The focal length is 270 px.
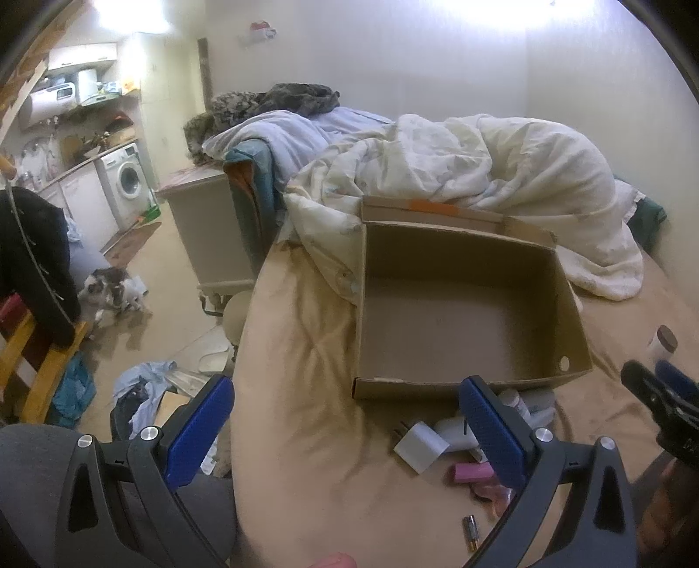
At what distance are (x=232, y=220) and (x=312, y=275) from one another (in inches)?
19.43

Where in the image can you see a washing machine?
[126, 179]

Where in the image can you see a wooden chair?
[50,380]

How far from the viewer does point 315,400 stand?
0.299 m

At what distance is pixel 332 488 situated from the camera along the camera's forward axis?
0.221m

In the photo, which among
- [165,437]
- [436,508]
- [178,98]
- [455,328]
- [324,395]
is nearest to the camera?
[165,437]

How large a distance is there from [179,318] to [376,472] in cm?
115.0

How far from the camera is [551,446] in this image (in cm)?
5.4

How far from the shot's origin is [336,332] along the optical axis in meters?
0.377

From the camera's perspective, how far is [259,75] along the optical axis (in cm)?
117.7

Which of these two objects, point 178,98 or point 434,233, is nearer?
point 434,233

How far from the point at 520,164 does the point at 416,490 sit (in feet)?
2.061

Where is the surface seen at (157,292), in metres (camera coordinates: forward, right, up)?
(1.219, -1.045, 0.031)

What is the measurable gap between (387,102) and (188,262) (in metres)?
1.560

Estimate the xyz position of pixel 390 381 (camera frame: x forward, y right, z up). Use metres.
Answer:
(0.217, 0.037, -0.070)

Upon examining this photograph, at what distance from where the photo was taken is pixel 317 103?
0.776 m

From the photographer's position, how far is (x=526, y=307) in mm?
362

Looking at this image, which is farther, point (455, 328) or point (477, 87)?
point (477, 87)

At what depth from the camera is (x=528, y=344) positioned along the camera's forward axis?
1.089ft
